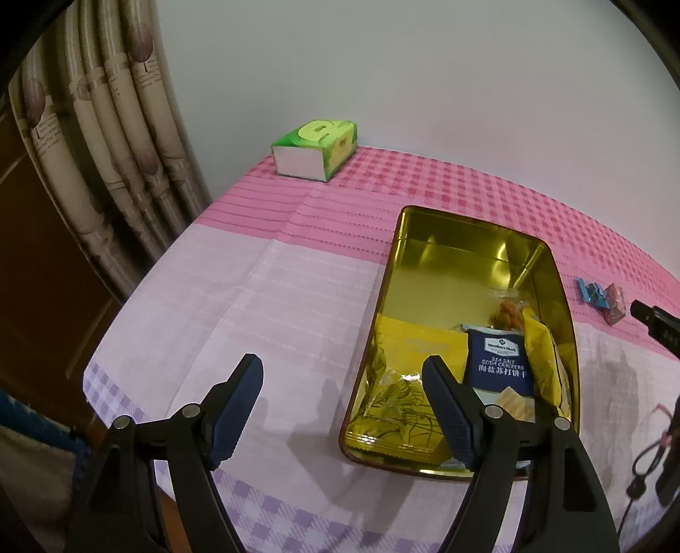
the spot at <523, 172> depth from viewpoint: 14.5 in
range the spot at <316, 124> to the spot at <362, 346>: 14.8 in
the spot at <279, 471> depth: 6.1 in
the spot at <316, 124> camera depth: 15.3 in
